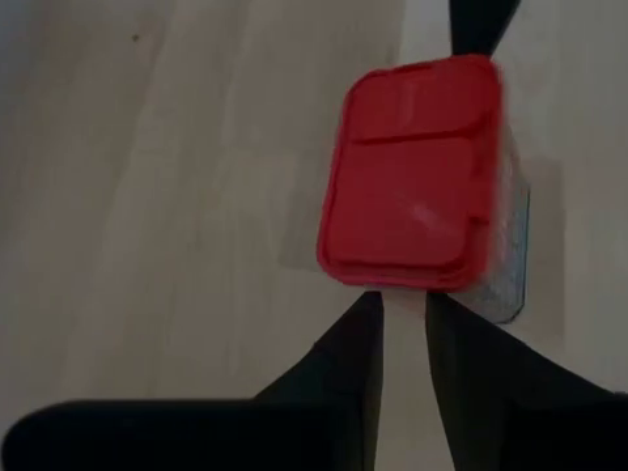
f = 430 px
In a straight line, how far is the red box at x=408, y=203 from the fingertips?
2.8 cm.
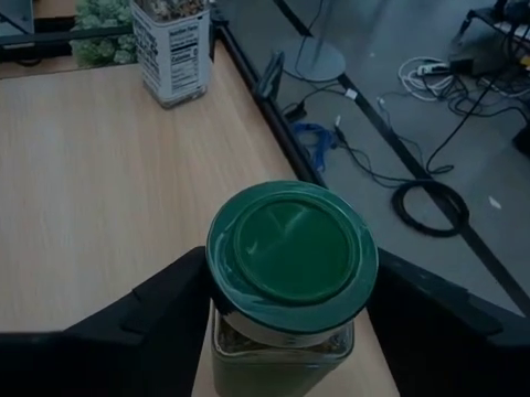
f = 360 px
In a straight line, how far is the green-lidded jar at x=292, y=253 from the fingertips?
2.1 cm.
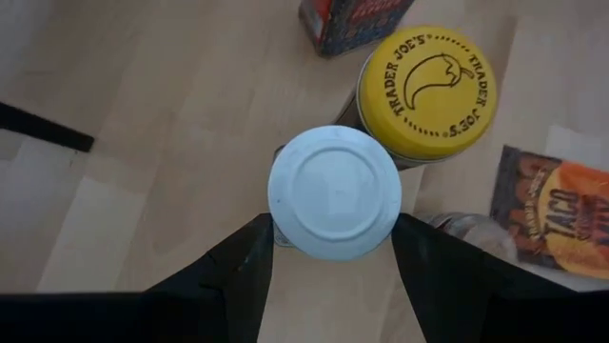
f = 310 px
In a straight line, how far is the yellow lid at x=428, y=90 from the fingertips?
6.0 cm.
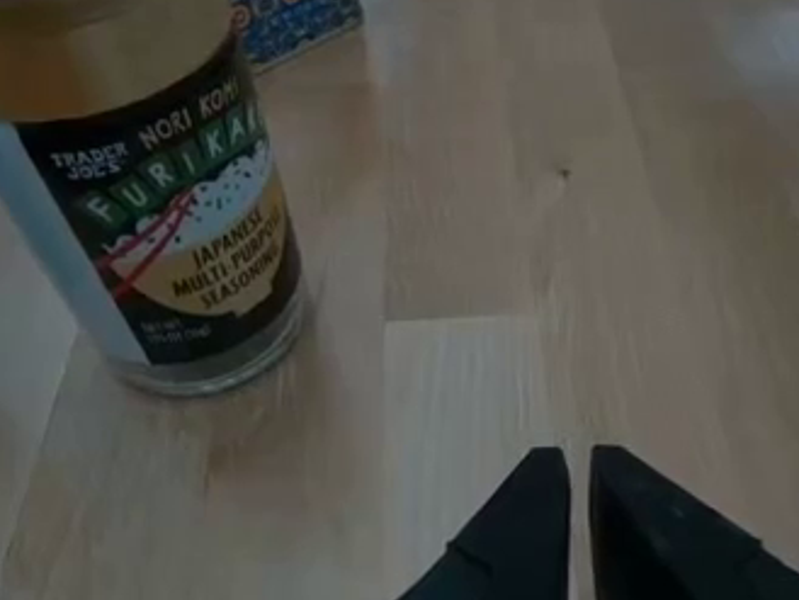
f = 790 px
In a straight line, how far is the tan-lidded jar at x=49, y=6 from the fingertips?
11.5 cm.
